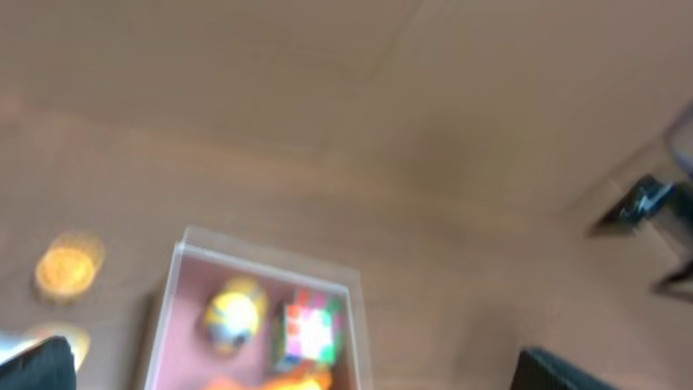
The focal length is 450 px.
Compute the depth of the multicoloured puzzle cube seen at x=308, y=324 in camera coordinates. In centimetres, please.
roughly 47.7 centimeters
Is the multicoloured puzzle cube seen at x=308, y=324 left or right of the robot hand?
right
How far would the fingers have to move in a straight line to touch the round yellow toy seen at x=236, y=308 (centimetres)?
roughly 36.8 centimeters
